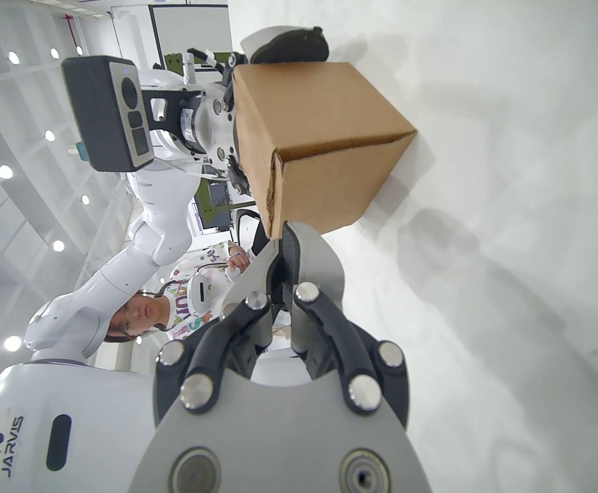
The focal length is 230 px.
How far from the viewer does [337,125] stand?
0.110 metres

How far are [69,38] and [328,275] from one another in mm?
8102

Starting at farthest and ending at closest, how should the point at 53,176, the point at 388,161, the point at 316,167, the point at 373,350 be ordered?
1. the point at 53,176
2. the point at 388,161
3. the point at 316,167
4. the point at 373,350

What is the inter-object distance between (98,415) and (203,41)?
1.619 metres

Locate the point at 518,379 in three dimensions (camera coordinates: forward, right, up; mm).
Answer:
(91, 105, -67)

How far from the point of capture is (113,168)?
5.42 inches

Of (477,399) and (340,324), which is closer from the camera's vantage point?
(340,324)

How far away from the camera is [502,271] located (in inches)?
3.59

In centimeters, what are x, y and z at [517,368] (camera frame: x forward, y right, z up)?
(9.1, 10.4, -6.2)

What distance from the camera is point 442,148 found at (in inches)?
4.16

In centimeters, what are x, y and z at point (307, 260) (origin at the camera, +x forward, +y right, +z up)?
(9.5, 0.6, -1.1)

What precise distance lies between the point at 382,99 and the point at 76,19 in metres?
8.136

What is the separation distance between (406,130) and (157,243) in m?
0.483

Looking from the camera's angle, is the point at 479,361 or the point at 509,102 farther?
the point at 479,361

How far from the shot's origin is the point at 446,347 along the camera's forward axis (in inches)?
5.14

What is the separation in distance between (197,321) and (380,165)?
0.871 m

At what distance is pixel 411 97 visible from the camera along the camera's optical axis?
0.378ft

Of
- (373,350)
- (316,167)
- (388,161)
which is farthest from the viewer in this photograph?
(388,161)

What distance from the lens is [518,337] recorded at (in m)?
0.089

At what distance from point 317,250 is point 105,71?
0.465 feet

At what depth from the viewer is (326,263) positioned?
0.312 feet

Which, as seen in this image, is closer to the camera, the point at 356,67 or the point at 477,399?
the point at 477,399

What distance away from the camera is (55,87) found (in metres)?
4.264
